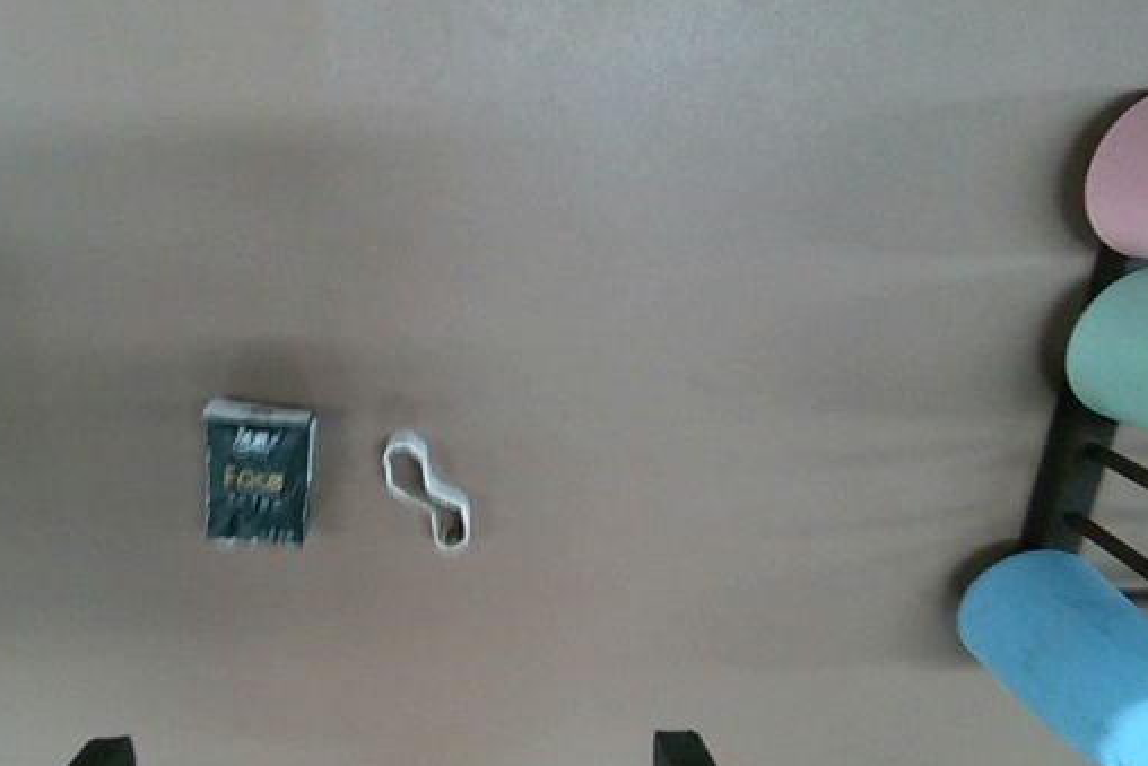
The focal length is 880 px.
(1) Grasp planning: width of the black printed packet at x=261, y=444, in inches? Reply in plain English.
Solution: In reality, the black printed packet at x=261, y=444 is 2.1 inches wide.
(2) depth of the black printed packet at x=261, y=444
Answer in inches. Reply in plain English.
Solution: The camera sees the black printed packet at x=261, y=444 at a depth of 17.1 inches.
